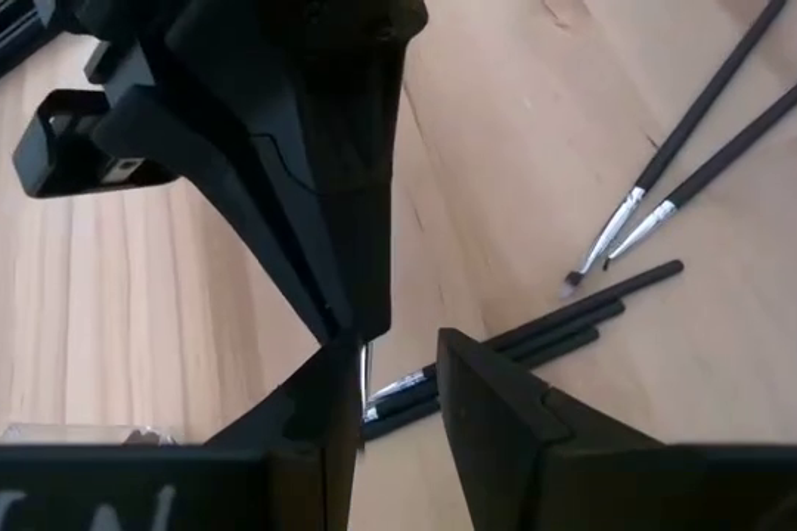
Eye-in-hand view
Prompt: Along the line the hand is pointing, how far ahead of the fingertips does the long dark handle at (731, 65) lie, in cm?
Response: About 10.7 centimeters along the axis.

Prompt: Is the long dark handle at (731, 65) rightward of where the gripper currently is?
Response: yes

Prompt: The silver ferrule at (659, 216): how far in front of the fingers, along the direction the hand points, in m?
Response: Approximately 0.083 meters.

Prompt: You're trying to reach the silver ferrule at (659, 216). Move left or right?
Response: I'd say right.

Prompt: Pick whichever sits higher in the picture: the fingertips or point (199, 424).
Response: In the picture, the fingertips appear higher than point (199, 424).

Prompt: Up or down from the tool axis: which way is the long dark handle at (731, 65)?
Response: Shift up.

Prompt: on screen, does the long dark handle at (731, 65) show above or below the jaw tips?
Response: In the photo, the long dark handle at (731, 65) is above the jaw tips.

